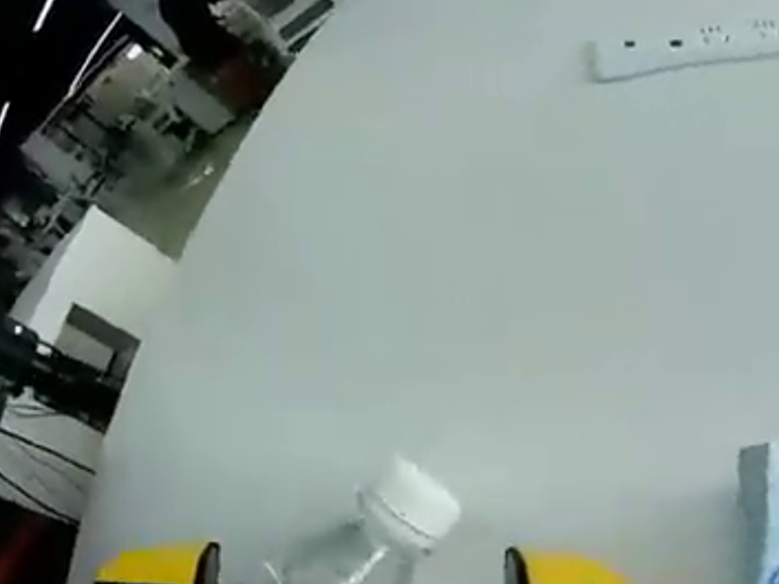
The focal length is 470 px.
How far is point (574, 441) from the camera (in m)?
0.156
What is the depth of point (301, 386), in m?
0.267
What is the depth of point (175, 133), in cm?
398.2
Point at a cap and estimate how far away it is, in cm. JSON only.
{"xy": [404, 494], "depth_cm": 14.4}
